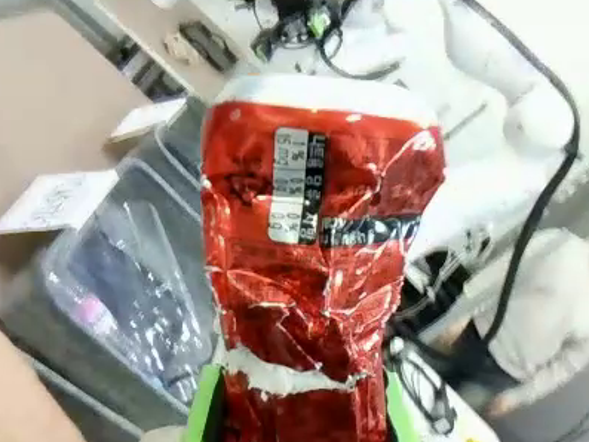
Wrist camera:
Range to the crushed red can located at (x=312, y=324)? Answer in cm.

11.2 centimetres

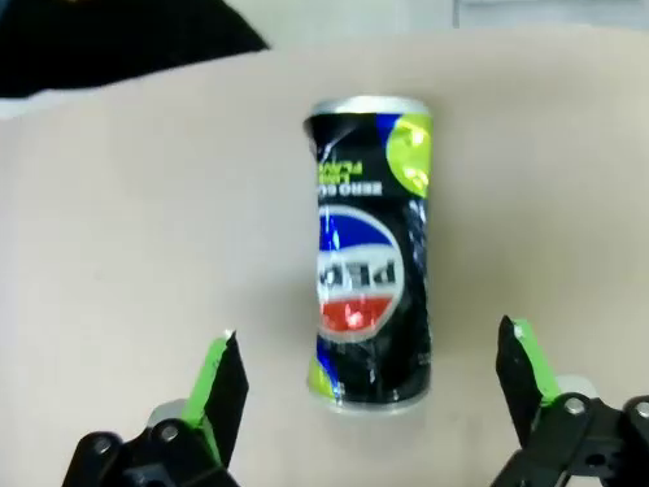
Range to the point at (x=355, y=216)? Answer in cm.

15.5 centimetres

